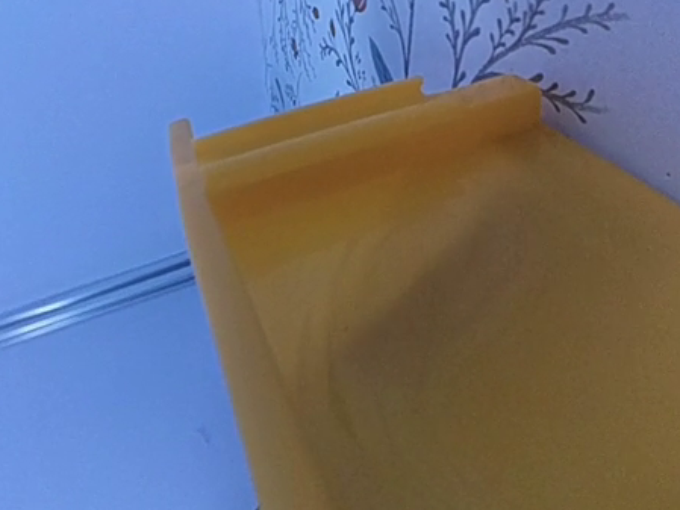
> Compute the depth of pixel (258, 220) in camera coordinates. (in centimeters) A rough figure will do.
The depth is 8 centimeters.
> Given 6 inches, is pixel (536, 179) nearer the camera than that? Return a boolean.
true
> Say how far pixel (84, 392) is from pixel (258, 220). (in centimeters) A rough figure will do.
Roughly 57 centimeters.
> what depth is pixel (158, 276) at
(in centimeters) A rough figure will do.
Estimated at 59 centimeters.
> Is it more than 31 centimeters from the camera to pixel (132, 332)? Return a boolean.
true
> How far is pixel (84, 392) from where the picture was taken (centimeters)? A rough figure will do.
The camera is 55 centimeters from pixel (84, 392).
